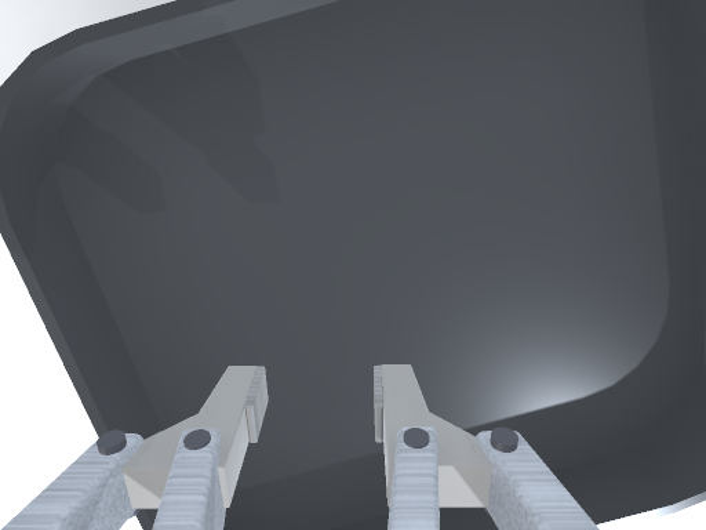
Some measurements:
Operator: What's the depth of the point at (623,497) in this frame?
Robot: 155 mm.
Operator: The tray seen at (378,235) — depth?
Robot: 147 mm.
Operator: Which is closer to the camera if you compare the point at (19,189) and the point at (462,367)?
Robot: The point at (19,189).
